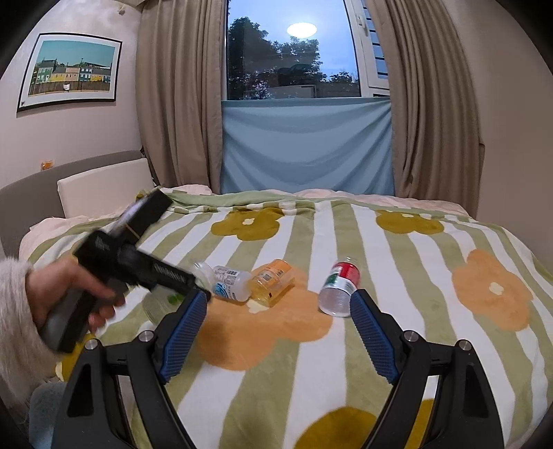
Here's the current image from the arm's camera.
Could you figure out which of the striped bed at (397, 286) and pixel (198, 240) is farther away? pixel (198, 240)
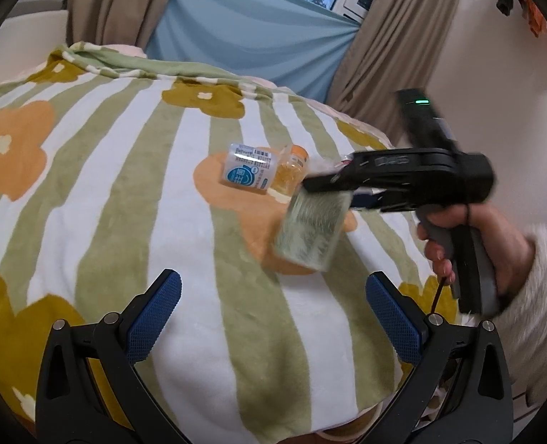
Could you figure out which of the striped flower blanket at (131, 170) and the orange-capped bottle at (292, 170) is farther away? the orange-capped bottle
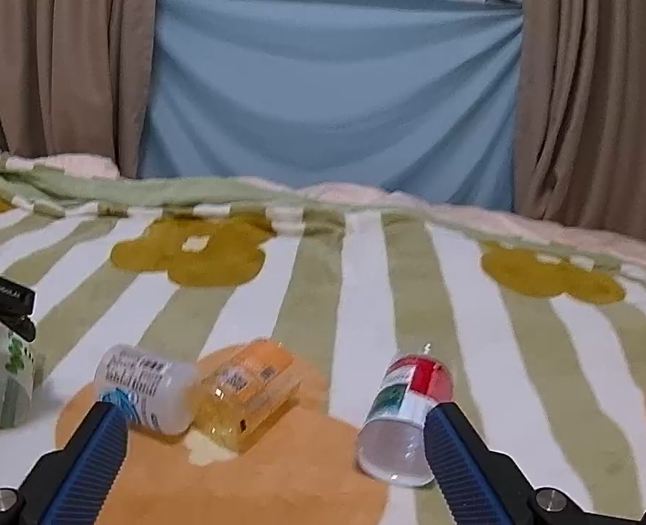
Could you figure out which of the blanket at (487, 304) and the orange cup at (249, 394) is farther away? the blanket
